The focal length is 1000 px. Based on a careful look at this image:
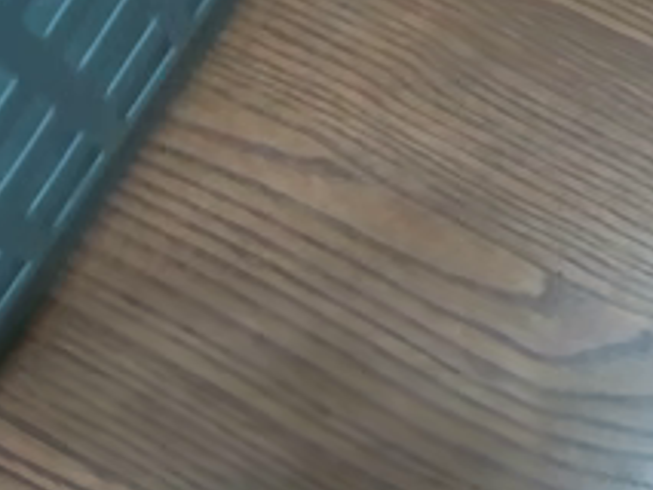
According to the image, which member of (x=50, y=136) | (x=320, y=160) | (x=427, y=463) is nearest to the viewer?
(x=50, y=136)

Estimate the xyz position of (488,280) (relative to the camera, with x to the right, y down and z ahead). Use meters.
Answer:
(0.054, 0.011, 0.324)

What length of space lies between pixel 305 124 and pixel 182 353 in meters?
0.09

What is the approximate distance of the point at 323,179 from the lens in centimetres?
34.1

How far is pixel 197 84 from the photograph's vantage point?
1.165 feet

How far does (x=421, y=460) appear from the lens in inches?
12.47

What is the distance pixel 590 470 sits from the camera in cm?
30.6

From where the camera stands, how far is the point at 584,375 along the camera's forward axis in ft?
1.03

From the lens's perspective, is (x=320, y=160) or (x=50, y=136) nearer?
(x=50, y=136)

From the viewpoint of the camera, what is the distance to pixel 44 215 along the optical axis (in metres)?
0.30

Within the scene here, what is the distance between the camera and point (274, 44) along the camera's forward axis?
0.35 m

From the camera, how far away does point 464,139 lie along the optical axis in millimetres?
335

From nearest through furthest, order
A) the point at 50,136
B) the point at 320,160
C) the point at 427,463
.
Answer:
the point at 50,136, the point at 427,463, the point at 320,160

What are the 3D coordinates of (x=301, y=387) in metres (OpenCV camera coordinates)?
(-0.006, 0.045, 0.328)

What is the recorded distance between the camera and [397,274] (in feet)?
1.08

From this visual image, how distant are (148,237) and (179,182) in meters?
0.02

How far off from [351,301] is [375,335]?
0.01m

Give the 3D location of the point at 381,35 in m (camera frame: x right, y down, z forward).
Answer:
(0.020, -0.072, 0.348)

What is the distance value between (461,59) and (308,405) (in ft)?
0.41

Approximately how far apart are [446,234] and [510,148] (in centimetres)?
3.7

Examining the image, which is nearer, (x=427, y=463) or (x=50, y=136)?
(x=50, y=136)

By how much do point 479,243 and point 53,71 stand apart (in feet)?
0.45
